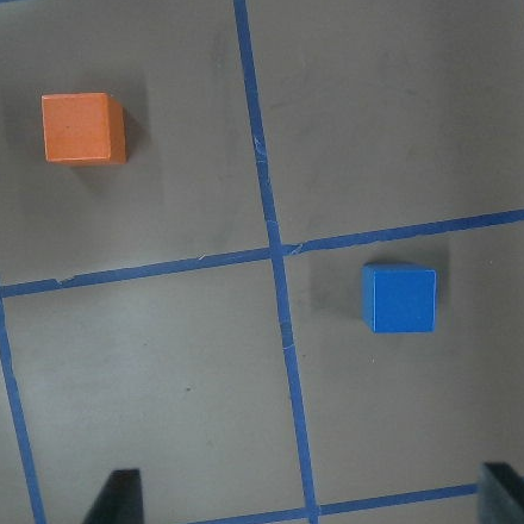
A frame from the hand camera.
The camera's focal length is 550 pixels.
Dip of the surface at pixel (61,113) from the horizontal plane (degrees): 2
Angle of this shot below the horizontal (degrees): 85
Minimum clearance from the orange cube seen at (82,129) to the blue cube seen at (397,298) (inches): 8
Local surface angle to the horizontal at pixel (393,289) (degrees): 2
